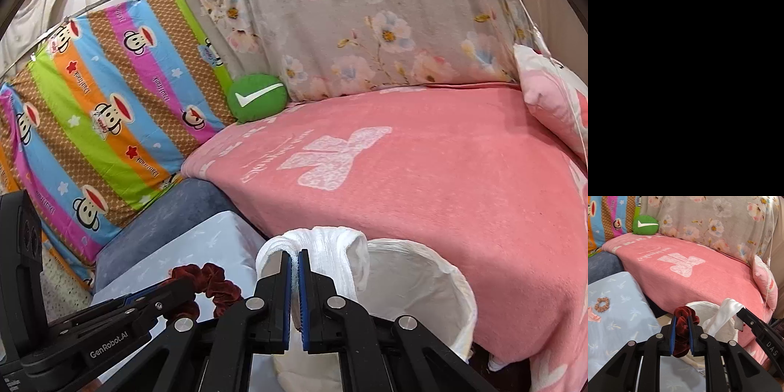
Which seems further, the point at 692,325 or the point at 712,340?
the point at 692,325

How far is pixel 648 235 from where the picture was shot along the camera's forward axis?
82.4cm

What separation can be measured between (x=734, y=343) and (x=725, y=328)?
328mm

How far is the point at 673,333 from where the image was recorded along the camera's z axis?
0.084m

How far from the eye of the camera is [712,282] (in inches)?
17.00

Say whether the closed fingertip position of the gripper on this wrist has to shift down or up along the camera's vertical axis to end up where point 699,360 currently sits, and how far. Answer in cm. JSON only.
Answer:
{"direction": "down", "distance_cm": 15.9}

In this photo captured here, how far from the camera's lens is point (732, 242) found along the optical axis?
2.296 feet

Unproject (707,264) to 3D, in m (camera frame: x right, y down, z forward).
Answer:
(0.139, -0.188, 0.557)

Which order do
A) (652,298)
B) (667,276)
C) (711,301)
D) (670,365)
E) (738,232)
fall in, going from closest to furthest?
(670,365), (711,301), (667,276), (652,298), (738,232)

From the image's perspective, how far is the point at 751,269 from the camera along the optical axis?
735 mm

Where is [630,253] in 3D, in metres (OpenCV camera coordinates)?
(-0.357, -0.264, 0.486)

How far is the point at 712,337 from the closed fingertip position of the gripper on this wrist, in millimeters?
64

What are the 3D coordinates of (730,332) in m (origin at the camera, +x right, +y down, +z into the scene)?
(0.178, 0.152, 0.314)

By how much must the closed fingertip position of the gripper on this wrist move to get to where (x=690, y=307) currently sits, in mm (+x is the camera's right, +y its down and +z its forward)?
(22, 12, 213)

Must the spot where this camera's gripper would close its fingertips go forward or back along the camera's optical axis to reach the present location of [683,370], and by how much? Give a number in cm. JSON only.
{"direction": "forward", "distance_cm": 5.8}

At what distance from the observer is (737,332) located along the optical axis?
0.285m

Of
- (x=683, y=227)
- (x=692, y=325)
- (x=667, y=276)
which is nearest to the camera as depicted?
(x=692, y=325)

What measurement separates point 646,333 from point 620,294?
20.4 cm

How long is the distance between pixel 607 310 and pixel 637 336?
0.163 meters

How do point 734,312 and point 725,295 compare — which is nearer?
point 734,312

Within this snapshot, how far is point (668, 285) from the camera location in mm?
424

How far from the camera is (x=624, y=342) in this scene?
0.198 meters

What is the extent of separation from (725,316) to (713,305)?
222 mm

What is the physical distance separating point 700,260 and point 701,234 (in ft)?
1.483

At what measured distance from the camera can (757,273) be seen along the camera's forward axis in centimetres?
44.7

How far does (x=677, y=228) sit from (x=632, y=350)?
113.2 cm

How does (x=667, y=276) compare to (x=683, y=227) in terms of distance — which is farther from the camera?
(x=683, y=227)
